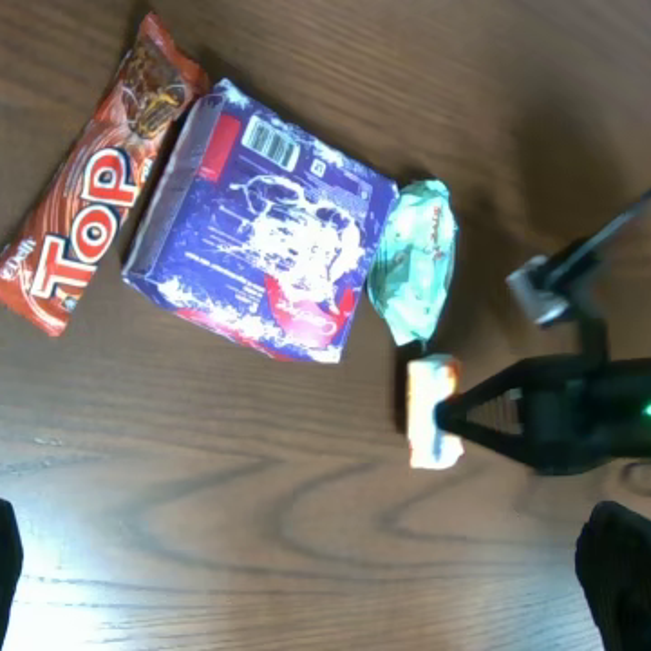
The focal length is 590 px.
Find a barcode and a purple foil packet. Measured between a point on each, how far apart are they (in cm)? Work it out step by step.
Barcode: pixel (266, 141), depth ≈ 31.7 cm
Purple foil packet: pixel (263, 225), depth ≈ 31.7 cm
Offset in the image plane ≈ 4.5 cm
Depth offset = 31.7 - 31.7 = 0.0 cm
Distance = sqrt(offset in the image plane^2 + depth offset^2) = sqrt(4.5^2 + 0.0^2) = 4.5 cm
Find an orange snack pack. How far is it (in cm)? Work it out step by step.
Location: (37, 279)
Edges: (17, 312), (180, 51)
Size in pixels = sqrt((180 - 17)^2 + (312 - 51)^2) = 308 px
Actual size ≈ 17.1 cm
Depth = focal length * actual size / size in pixels = 590 * 17.1 / 308 = 32.8 cm
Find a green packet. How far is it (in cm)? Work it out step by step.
Location: (411, 272)
Edges: (391, 333), (441, 184)
Size in pixels = sqrt((441 - 391)^2 + (333 - 184)^2) = 157 px
Actual size ≈ 10.7 cm
Depth = focal length * actual size / size in pixels = 590 * 10.7 / 157 = 40.2 cm
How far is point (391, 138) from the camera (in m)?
0.423
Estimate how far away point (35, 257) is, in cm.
30.0
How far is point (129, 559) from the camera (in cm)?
35.4
